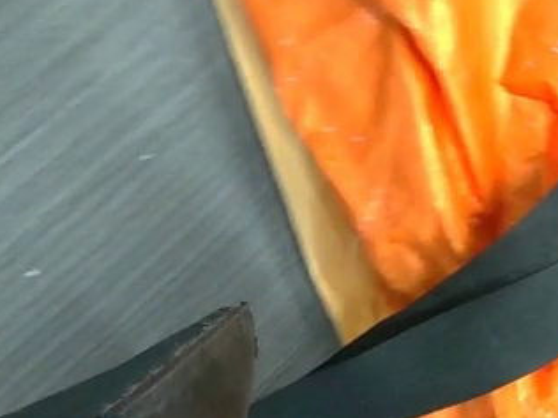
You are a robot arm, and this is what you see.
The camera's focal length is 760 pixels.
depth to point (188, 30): 24 cm
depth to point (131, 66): 24 cm
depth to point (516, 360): 18 cm
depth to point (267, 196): 24 cm
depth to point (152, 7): 24 cm
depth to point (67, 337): 23 cm
